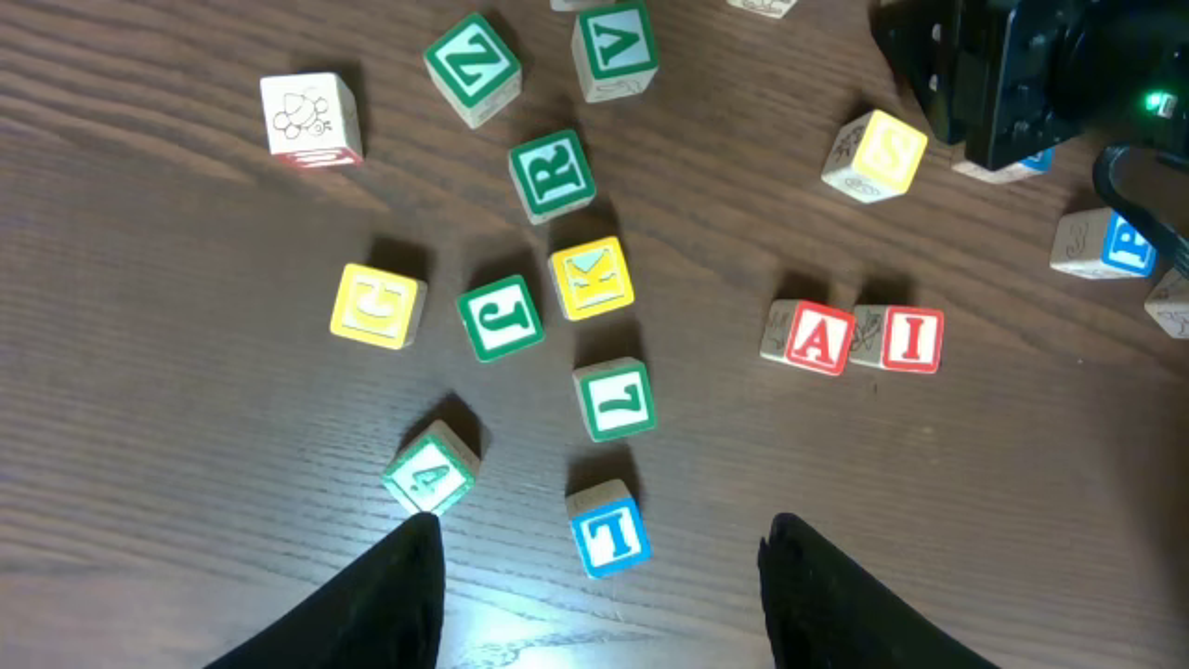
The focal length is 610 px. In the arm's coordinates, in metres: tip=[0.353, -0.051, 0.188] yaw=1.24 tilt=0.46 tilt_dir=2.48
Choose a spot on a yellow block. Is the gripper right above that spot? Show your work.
Yellow block: at (587, 268)
Where the gripper would land: (532, 395)
Gap right in the picture ~ 0.022 m
Gap up in the picture ~ 0.058 m
Picture right, in the arm's axes = (cos(yaw), sin(yaw)) = (cos(1.24), sin(1.24)) = (0.325, 0.946)
Picture up, in the arm's axes = (-sin(yaw), cos(yaw)) = (-0.946, 0.325)
Move = gap right * picture right + gap up * picture up = 0.022 * (0.325, 0.946) + 0.058 * (-0.946, 0.325) = (-0.048, 0.040) m
Target = tip + move = (0.353, -0.051) + (-0.048, 0.040) = (0.305, -0.011) m
Distance to move = sqrt((-0.048)**2 + 0.040**2) = 0.062 m
Lined up (within 0.02 m)? 0.062 >= 0.02, so no
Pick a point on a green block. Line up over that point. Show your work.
Green block: at (496, 309)
Where the gripper would land: (532, 395)
Gap right in the picture ~ -0.016 m
Gap up in the picture ~ 0.040 m
Picture right, in the arm's axes = (cos(yaw), sin(yaw)) = (cos(1.24), sin(1.24)) = (0.325, 0.946)
Picture up, in the arm's axes = (-sin(yaw), cos(yaw)) = (-0.946, 0.325)
Move = gap right * picture right + gap up * picture up = -0.016 * (0.325, 0.946) + 0.040 * (-0.946, 0.325) = (-0.043, -0.002) m
Target = tip + move = (0.353, -0.051) + (-0.043, -0.002) = (0.310, -0.053) m
Distance to move = sqrt((-0.043)**2 + (-0.002)**2) = 0.043 m
Lined up before moving (within 0.02 m)? 0.043 >= 0.02, so no
